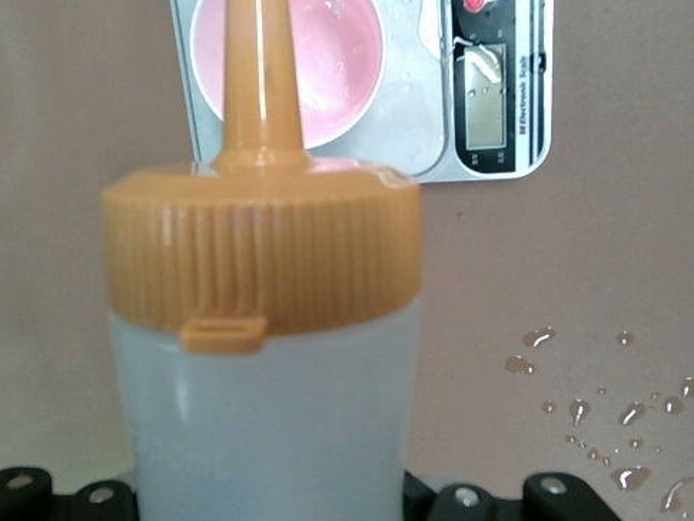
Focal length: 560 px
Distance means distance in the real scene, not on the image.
I'm wondering how far the spot at pixel x=266, y=43 is from the spot at pixel x=475, y=478. A rough figure will do.
Answer: 35 cm.
What depth does the camera see the spot at pixel x=63, y=228 at? A rough figure will do.
Answer: 38 cm.
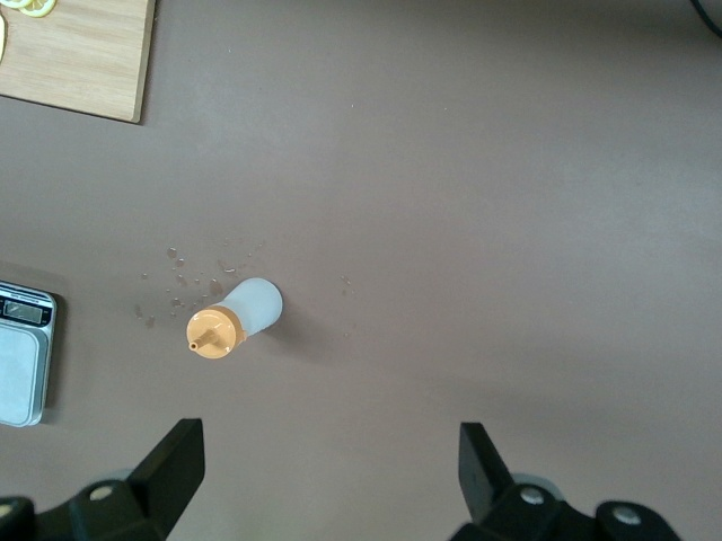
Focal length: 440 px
I'm wondering how far the spot at pixel x=281, y=125 is from the spot at pixel x=247, y=379. A rough figure will do.
Answer: 35 cm.
What depth does the camera see the spot at pixel x=561, y=263 at? A rough figure will do.
Answer: 57 cm.
